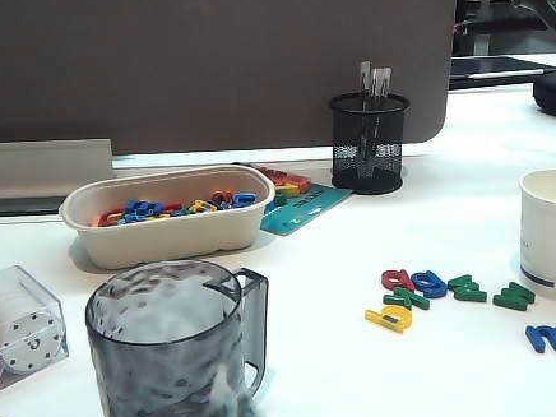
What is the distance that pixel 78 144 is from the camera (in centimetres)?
68.9

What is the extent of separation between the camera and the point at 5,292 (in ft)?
1.338

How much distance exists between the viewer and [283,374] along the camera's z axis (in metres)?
0.383

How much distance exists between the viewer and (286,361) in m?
0.394

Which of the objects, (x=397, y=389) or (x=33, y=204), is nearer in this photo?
(x=397, y=389)

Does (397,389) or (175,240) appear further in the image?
(175,240)

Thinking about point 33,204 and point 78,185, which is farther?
point 78,185

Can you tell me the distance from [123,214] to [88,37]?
24.2 cm

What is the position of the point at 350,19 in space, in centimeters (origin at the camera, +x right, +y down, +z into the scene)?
(8.5, -22.4, 67.5)

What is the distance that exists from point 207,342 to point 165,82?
493 millimetres

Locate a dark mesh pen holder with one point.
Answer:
(367, 143)

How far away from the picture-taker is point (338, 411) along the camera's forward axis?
0.352m

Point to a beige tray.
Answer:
[167,216]

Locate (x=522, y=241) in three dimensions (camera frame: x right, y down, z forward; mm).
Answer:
(193, 26, 458)

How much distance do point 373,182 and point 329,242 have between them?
133mm

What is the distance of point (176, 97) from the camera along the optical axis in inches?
27.84

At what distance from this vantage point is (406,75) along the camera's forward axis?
70.6cm

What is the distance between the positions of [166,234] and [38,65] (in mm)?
322

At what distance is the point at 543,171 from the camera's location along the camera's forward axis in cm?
46.7

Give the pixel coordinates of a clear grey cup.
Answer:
(172, 365)
